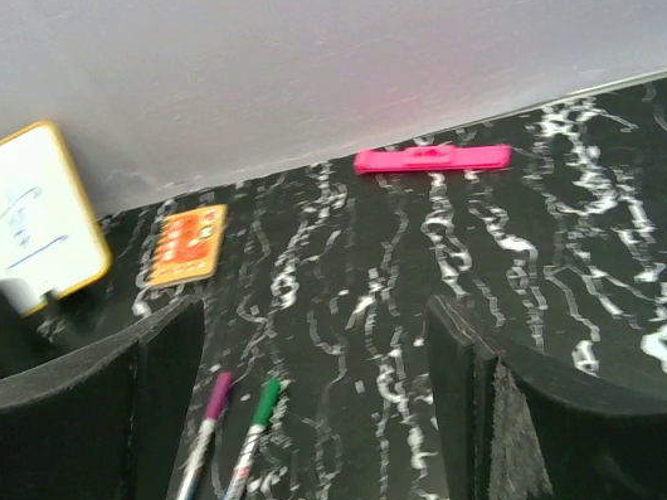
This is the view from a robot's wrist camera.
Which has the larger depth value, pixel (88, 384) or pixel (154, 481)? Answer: pixel (154, 481)
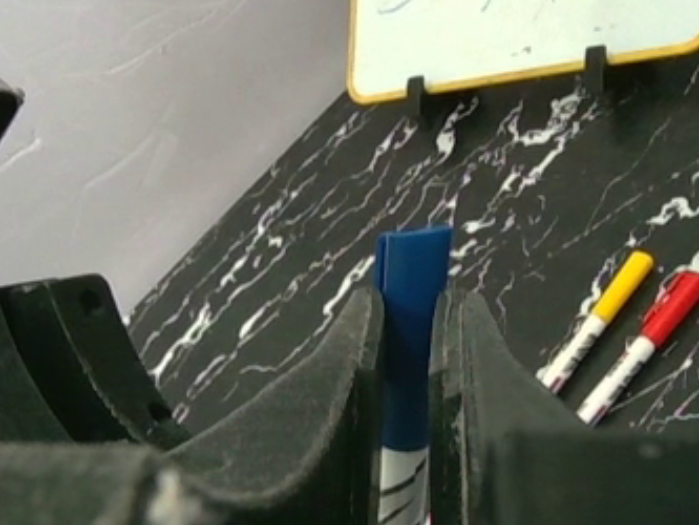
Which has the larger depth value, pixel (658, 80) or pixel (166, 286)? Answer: pixel (166, 286)
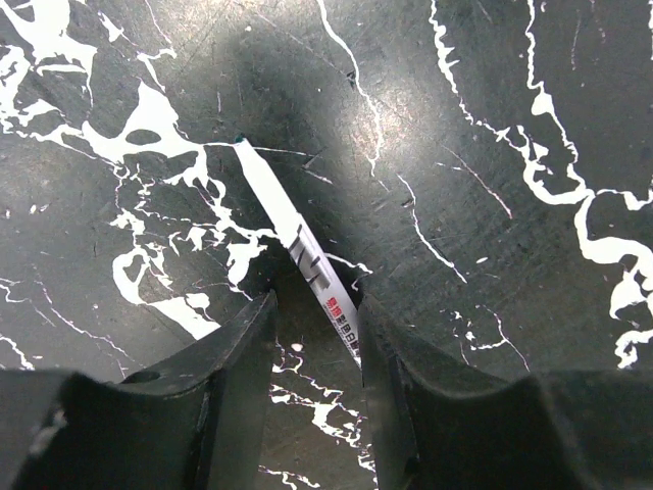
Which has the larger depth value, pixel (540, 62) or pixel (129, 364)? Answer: pixel (129, 364)
